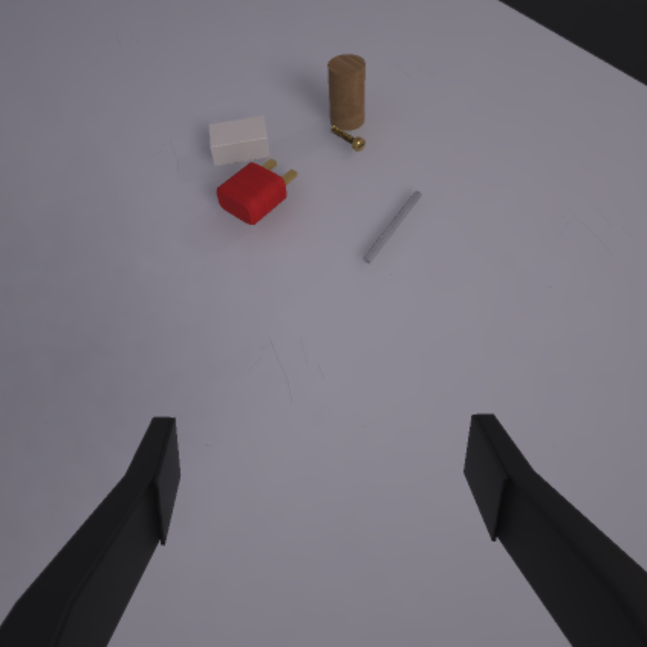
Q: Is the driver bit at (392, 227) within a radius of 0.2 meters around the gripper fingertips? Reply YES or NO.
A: NO.
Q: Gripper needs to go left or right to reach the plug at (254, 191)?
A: Left.
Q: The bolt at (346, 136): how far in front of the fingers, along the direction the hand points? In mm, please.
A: 351 millimeters.
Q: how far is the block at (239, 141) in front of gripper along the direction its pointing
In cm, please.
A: 34.0 centimeters.
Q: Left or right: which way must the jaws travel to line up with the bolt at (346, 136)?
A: Right.
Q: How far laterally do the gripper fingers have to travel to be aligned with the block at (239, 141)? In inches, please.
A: Left by 1.8 inches.
